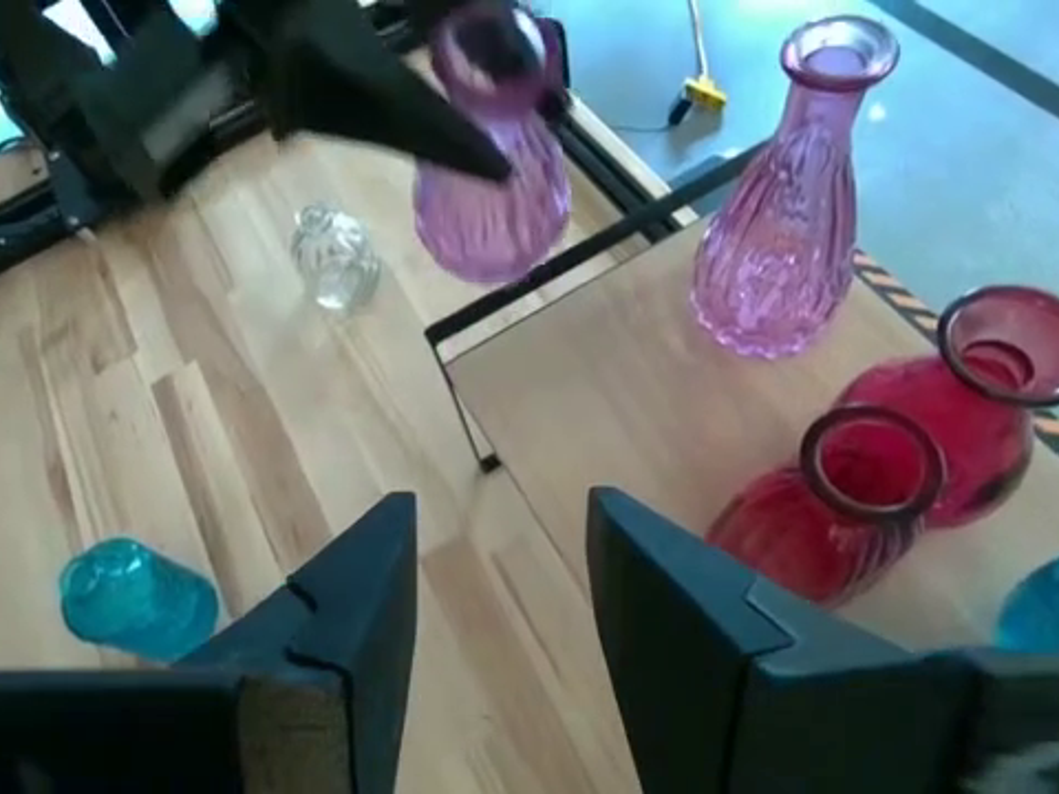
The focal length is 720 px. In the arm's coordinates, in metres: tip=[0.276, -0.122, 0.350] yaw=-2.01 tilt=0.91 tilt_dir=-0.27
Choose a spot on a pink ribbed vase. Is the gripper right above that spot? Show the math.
Pink ribbed vase: pixel (488, 181)
Going straight down, the gripper lands at: (591, 737)
Gap right in the picture ≈ -0.006 m
Gap up in the picture ≈ 0.133 m
Picture right, in the arm's axes = (cos(yaw), sin(yaw)) = (cos(-2.01), sin(-2.01)) = (-0.425, -0.905)
Picture up, in the arm's axes = (-sin(yaw), cos(yaw)) = (0.905, -0.425)
Move = gap right · picture right + gap up · picture up = -0.006 · (-0.425, -0.905) + 0.133 · (0.905, -0.425) = (0.123, -0.051) m
New position = tip + move = (0.276, -0.122) + (0.123, -0.051) = (0.399, -0.173) m
Length of the move = √(0.123² + (-0.051)²) = 0.133 m
Lined up (within 0.02 m)? 0.133 ≥ 0.02, so no
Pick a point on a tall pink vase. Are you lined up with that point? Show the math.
Tall pink vase: pixel (786, 204)
Going straight down, the gripper lands at: (591, 737)
Gap right in the picture ≈ 0.102 m
Gap up in the picture ≈ 0.166 m
Picture right, in the arm's axes = (cos(yaw), sin(yaw)) = (cos(-2.01), sin(-2.01)) = (-0.425, -0.905)
Picture up, in the arm's axes = (-sin(yaw), cos(yaw)) = (0.905, -0.425)
Move = gap right · picture right + gap up · picture up = 0.102 · (-0.425, -0.905) + 0.166 · (0.905, -0.425) = (0.107, -0.163) m
New position = tip + move = (0.276, -0.122) + (0.107, -0.163) = (0.383, -0.285) m
Length of the move = √(0.107² + (-0.163)²) = 0.195 m
Lined up (within 0.02 m)? 0.195 ≥ 0.02, so no
